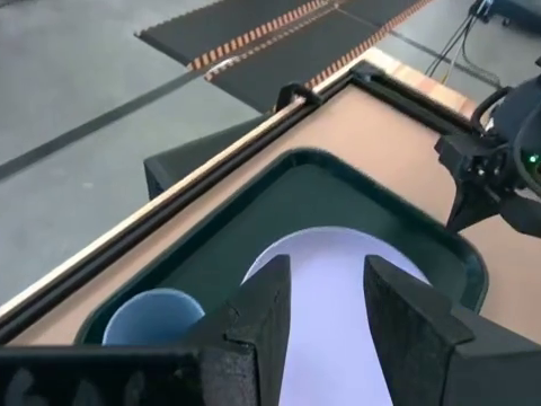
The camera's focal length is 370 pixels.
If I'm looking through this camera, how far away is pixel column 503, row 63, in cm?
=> 279.8 cm
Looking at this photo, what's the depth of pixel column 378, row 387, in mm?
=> 396 mm
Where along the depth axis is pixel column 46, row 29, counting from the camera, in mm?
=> 2223 mm
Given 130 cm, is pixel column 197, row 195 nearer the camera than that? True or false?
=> true
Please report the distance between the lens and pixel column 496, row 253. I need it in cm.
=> 54.9 cm
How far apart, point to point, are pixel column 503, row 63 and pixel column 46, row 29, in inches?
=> 127.3 in
